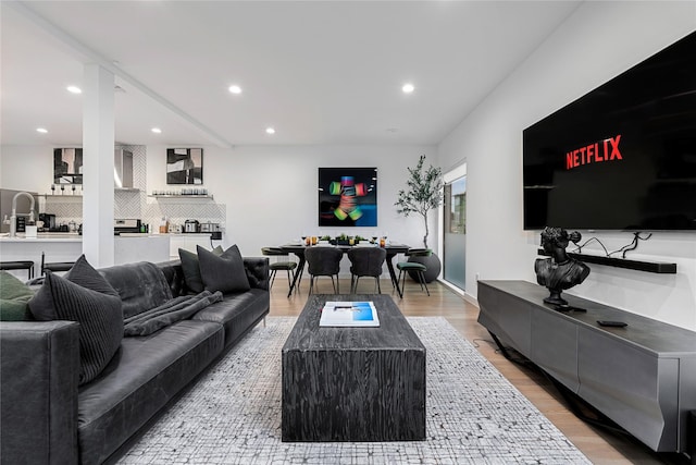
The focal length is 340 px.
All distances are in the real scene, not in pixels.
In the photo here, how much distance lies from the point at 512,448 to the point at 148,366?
178 cm

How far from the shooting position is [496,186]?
4176 mm

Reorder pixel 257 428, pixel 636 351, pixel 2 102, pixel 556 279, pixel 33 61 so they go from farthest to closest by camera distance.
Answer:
pixel 2 102, pixel 33 61, pixel 556 279, pixel 257 428, pixel 636 351

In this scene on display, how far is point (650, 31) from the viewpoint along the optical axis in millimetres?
2031

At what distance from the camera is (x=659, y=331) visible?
1.70m

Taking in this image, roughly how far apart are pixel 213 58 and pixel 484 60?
280cm

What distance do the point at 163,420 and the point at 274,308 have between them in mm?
2707

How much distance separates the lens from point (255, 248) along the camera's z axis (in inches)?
285

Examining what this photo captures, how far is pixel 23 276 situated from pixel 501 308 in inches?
218

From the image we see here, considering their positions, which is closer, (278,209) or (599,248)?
(599,248)

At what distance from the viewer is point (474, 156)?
4945mm

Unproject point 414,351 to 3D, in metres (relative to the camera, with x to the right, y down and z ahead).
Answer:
(0.33, 0.58, 1.68)

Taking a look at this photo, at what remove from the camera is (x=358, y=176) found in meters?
7.11

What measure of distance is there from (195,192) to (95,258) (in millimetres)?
3742

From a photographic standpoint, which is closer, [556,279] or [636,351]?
[636,351]

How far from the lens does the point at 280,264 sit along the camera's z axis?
543 centimetres

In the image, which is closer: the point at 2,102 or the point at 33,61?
the point at 33,61

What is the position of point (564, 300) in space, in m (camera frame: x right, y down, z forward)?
(1.47, 0.46, 2.32)

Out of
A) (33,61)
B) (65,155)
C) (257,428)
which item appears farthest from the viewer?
(65,155)

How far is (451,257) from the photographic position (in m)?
6.43

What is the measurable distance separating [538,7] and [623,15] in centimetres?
65

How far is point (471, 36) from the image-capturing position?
3.10 meters

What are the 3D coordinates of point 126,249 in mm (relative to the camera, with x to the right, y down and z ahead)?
(-2647, 208, 4082)
